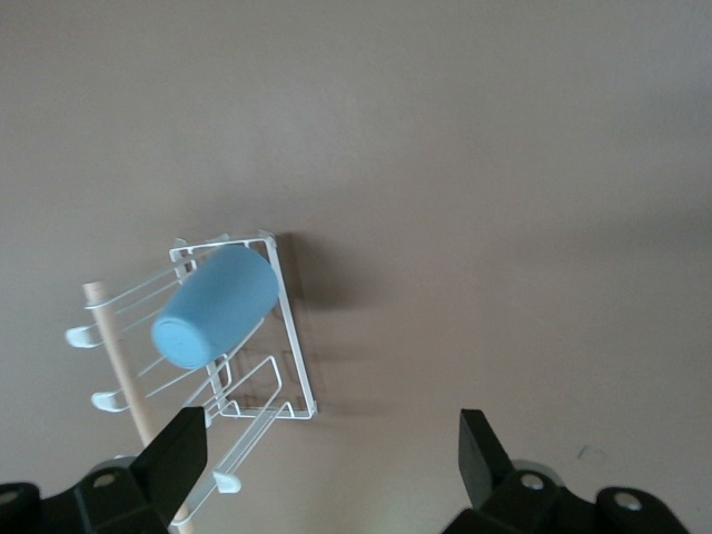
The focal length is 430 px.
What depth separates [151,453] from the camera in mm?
117

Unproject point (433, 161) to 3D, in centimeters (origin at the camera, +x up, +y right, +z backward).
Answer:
(10.1, 6.8, -39.6)

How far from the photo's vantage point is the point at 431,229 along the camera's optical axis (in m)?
0.417

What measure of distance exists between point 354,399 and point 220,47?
1.324 feet

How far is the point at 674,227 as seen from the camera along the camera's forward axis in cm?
35.7

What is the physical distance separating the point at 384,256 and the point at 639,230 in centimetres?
22.7

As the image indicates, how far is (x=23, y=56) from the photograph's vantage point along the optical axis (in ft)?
1.600

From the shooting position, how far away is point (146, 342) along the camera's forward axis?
58.1cm

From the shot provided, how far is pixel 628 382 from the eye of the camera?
1.346 ft

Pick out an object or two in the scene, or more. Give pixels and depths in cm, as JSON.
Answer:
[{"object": "cup holder", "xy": [293, 334], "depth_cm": 49.7}]

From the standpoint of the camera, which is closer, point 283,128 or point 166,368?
point 283,128

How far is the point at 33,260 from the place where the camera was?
59.3 centimetres

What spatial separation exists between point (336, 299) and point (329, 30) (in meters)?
0.262

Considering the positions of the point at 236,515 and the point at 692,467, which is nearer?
the point at 692,467

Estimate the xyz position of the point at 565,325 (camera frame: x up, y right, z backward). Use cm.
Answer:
(-5.1, 19.7, -41.0)

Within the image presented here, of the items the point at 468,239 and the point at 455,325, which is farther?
the point at 455,325

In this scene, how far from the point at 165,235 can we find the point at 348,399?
294mm

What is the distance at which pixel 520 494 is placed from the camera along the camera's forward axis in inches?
3.95
